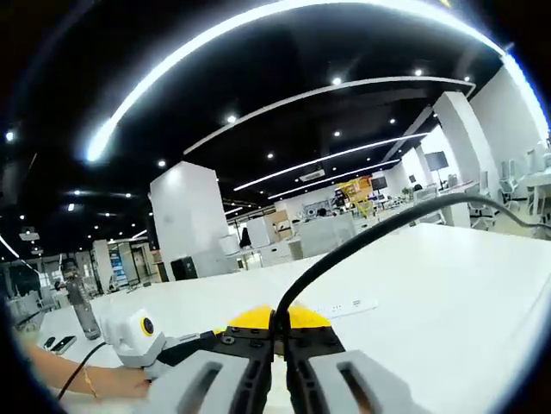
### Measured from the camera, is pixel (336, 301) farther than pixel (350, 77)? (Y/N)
N

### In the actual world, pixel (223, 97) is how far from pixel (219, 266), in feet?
A string stretched from pixel (223, 97) to pixel (219, 266) would measure 8.9 ft.

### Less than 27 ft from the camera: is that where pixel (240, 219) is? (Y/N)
Y

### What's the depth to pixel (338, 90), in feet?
The camera is separated from pixel (338, 90) by 8.0 ft.

